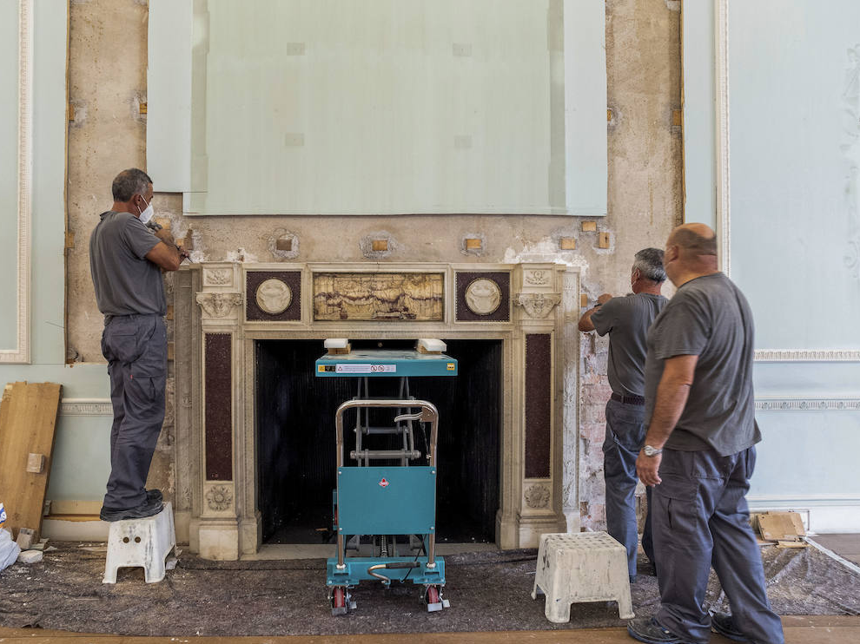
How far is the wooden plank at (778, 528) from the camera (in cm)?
357.8
